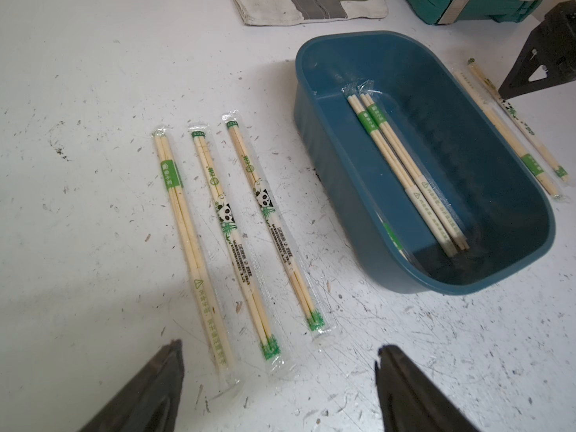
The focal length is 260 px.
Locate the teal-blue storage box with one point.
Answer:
[314, 80]

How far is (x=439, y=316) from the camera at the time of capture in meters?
0.24

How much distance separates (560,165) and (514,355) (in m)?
0.27

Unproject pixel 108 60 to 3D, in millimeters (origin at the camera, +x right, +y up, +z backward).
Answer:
(-197, 160, -280)

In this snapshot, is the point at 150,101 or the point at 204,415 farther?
the point at 150,101

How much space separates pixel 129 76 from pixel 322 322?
0.993 ft

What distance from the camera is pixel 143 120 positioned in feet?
0.85

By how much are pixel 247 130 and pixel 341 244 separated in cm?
14.7

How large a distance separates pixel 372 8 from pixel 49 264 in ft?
1.67

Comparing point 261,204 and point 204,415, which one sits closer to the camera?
point 204,415

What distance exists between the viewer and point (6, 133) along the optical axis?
0.740 feet

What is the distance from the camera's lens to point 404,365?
82 mm

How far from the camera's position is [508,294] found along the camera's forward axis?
259 mm

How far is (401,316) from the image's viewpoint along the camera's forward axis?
22.9 cm

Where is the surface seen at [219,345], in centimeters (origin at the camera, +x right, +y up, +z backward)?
(-4.9, -8.5, -18.8)

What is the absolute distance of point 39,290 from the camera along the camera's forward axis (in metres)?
0.18

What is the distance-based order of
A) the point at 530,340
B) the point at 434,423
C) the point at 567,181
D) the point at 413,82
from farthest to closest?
the point at 567,181 > the point at 413,82 > the point at 530,340 > the point at 434,423

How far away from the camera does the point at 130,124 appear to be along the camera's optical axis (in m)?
0.25
